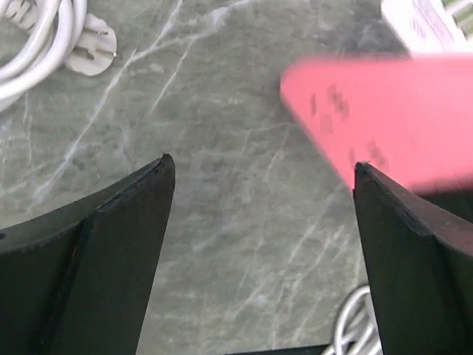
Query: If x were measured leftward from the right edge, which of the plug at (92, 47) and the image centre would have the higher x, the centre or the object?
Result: The object
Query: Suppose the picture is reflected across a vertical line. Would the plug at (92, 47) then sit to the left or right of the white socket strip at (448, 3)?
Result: Right
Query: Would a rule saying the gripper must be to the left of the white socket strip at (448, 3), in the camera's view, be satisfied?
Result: Yes
